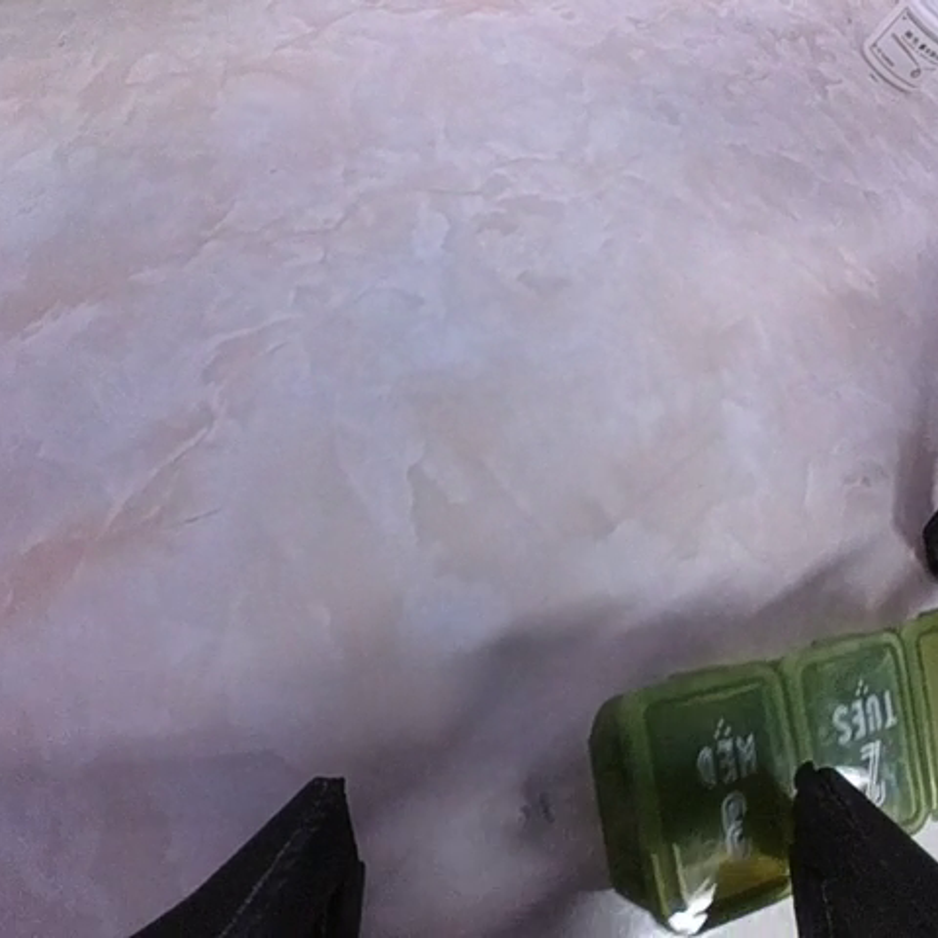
(1) In which direction and by how much should the end effector translate sideways to align with the white bottle at (921, 34)? Use a full sentence.
Solution: Relative to the jaws, the side-to-side position of the white bottle at (921, 34) is 6.2in right.
(2) What is the depth value of the white bottle at (921, 34)? Use a full sentence.
Solution: The camera sees the white bottle at (921, 34) at a depth of 9.2in.
